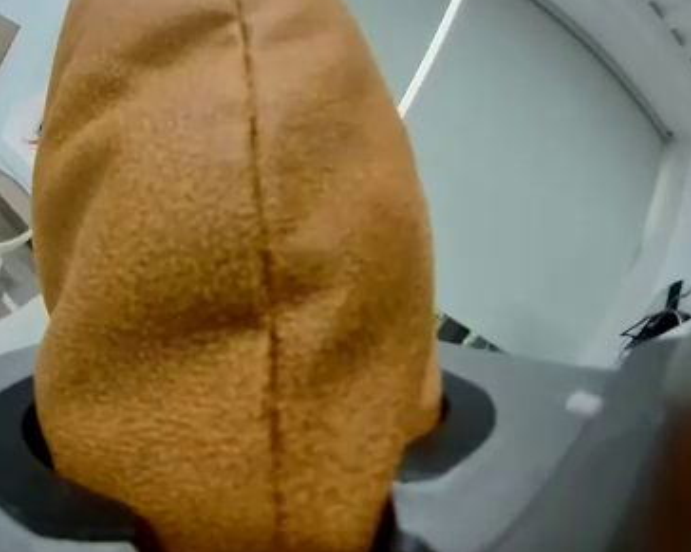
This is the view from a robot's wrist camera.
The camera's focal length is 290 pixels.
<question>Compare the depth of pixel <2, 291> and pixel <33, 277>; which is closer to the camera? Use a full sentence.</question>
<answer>Checking pixel <2, 291> against pixel <33, 277>, the one with less depth is pixel <2, 291>.</answer>
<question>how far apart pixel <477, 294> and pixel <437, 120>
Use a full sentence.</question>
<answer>The direct distance between pixel <477, 294> and pixel <437, 120> works out to 825 millimeters.</answer>
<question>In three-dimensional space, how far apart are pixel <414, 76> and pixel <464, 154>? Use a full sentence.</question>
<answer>A string stretched from pixel <414, 76> to pixel <464, 154> would measure 411 millimeters.</answer>
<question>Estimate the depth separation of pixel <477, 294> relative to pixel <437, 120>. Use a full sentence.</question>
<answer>The difference in camera distance, pixel <477, 294> minus pixel <437, 120>, is 262 millimeters.</answer>
